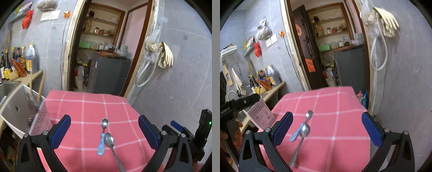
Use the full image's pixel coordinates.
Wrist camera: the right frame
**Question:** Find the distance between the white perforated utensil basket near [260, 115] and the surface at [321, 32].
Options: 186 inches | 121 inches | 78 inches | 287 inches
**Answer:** 78 inches

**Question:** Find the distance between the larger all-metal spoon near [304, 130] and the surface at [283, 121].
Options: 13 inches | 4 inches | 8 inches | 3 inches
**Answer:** 8 inches

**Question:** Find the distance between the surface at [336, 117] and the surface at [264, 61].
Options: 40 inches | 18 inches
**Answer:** 40 inches

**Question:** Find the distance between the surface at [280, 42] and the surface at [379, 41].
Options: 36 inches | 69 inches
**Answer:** 36 inches

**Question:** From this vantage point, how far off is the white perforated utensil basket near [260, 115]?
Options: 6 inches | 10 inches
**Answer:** 10 inches

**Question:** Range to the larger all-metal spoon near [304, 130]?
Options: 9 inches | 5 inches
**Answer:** 9 inches

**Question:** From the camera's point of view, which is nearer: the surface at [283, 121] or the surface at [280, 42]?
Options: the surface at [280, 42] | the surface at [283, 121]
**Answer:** the surface at [283, 121]

